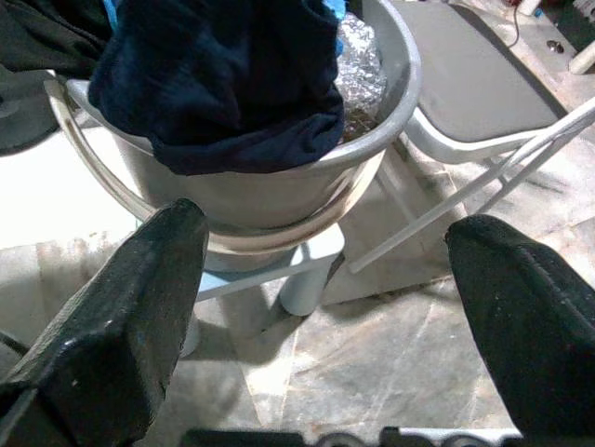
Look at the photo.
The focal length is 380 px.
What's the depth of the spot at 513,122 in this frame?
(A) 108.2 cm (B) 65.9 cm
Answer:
B
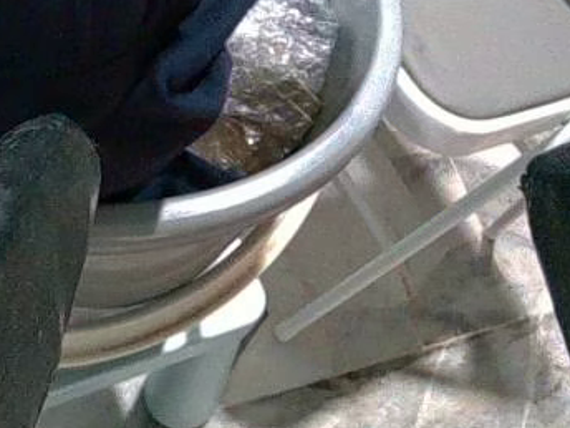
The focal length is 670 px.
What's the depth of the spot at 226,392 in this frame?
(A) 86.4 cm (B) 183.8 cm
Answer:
A
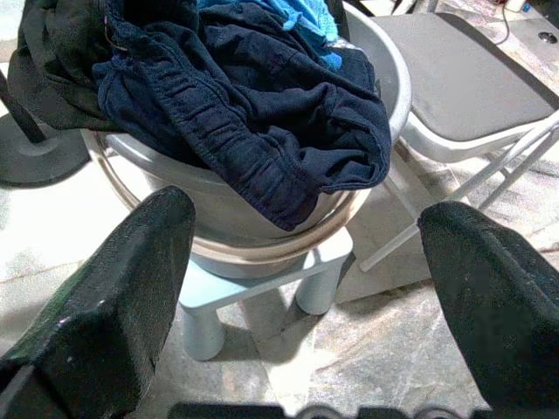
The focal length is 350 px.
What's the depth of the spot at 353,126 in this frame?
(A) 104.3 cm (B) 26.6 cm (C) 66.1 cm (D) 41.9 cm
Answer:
B
